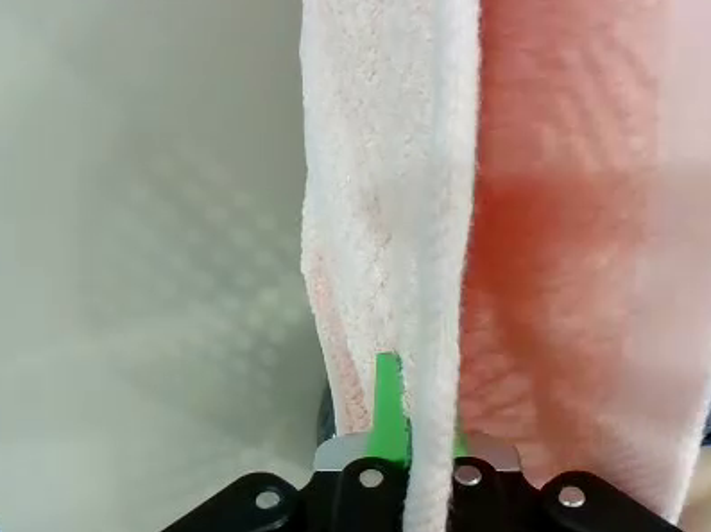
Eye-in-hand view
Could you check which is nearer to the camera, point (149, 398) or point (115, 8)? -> point (115, 8)
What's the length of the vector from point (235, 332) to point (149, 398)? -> 91 mm
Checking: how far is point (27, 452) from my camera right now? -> 485 mm
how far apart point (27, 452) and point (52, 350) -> 100 mm
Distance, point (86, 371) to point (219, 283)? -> 130 mm
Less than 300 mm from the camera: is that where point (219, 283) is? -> no
